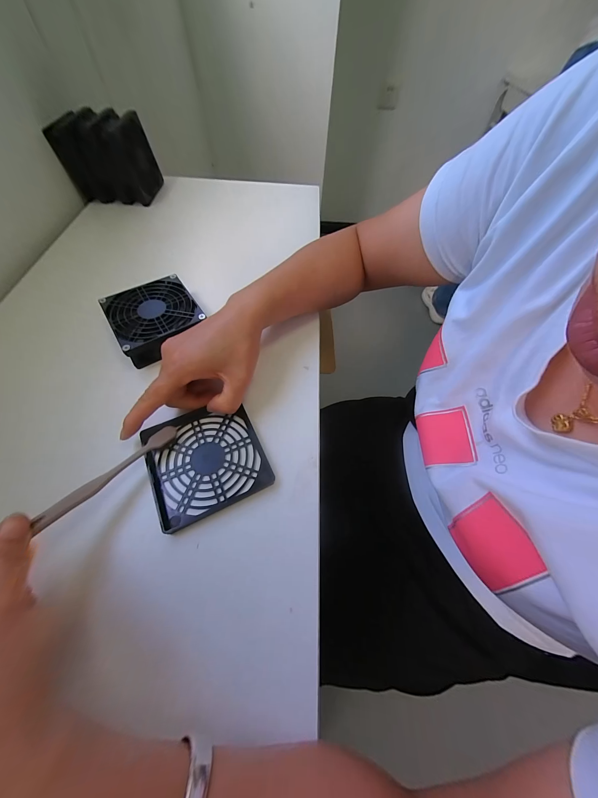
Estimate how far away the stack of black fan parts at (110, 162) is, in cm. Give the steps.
Edge pixels: (42, 130), (162, 186)
True size ≈ 21.6 cm
Size in pixels = √((162 - 42)² + (186 - 130)²) = 132 px
Focal length ≈ 270 px
Depth = focal length × true size / size in pixels = 270 × 21.6 / 132 = 44.2 cm
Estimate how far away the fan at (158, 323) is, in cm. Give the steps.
Edge pixels: (115, 338), (194, 299)
True size ≈ 10.2 cm
Size in pixels = √((194 - 115)² + (338 - 299)²) = 88 px
Depth = focal length × true size / size in pixels = 270 × 10.2 / 88 = 31.3 cm
